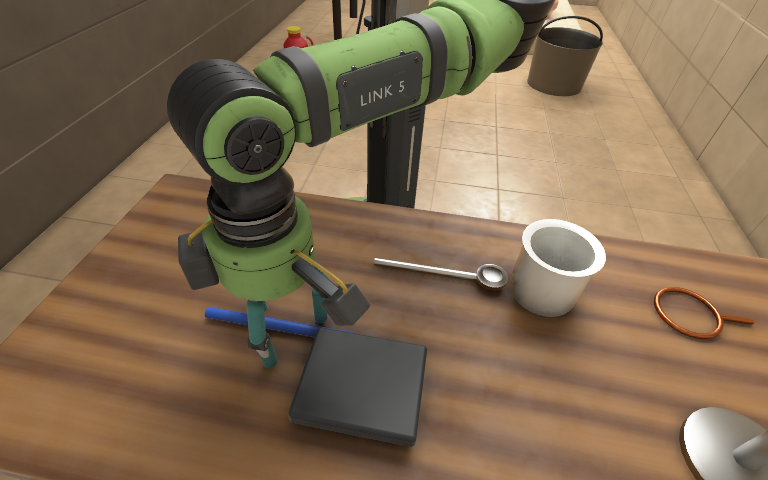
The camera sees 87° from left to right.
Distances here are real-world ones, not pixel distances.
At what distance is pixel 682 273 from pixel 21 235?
6.681 ft

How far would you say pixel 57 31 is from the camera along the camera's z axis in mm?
1570

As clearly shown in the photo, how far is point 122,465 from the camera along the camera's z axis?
0.335 meters

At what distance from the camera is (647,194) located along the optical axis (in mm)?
1941

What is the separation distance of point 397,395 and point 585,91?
2.943 metres

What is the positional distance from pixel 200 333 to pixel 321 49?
309 mm

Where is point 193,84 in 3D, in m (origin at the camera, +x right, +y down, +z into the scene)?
(-0.112, -0.091, 0.239)

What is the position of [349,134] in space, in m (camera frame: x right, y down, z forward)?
(-0.189, -0.579, 2.240)

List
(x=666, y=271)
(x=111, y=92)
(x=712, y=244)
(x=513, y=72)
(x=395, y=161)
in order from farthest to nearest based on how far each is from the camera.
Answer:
1. (x=513, y=72)
2. (x=111, y=92)
3. (x=712, y=244)
4. (x=395, y=161)
5. (x=666, y=271)

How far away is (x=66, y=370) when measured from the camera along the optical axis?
0.391m

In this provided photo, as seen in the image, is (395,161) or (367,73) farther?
(395,161)

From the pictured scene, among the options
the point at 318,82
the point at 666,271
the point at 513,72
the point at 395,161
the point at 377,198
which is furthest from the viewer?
the point at 513,72

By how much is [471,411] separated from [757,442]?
22.2 cm

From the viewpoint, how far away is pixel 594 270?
40.4 centimetres

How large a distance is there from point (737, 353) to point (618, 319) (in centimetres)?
11.7

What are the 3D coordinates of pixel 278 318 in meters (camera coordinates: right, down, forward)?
(-0.114, 0.085, 0.440)

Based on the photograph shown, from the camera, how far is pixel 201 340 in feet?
1.373

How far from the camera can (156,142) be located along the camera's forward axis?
6.964ft

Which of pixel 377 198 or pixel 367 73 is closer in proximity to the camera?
pixel 367 73

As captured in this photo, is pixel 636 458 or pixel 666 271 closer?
pixel 636 458

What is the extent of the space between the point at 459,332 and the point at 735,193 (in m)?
2.094

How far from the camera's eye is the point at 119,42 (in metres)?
1.866

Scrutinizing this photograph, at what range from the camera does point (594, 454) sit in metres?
0.353
